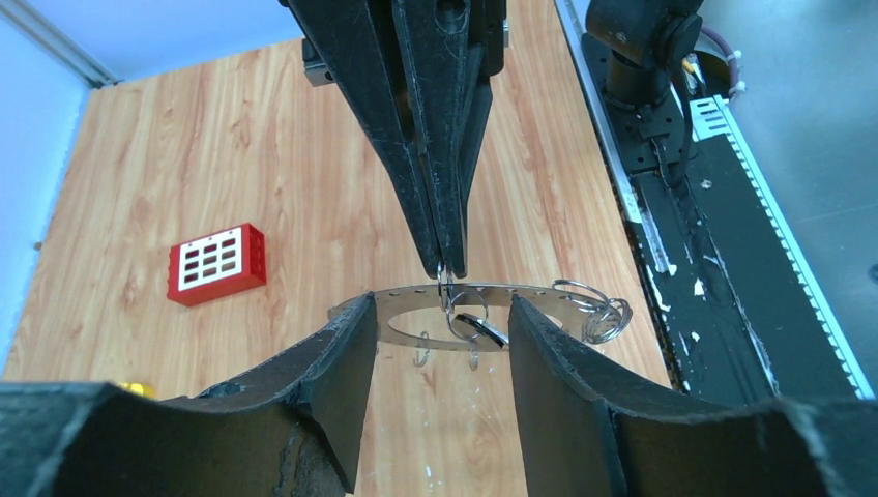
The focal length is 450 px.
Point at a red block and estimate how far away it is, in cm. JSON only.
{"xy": [217, 261], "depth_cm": 47.1}
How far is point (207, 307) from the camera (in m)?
0.490
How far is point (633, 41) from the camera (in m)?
0.375
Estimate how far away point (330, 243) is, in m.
0.491
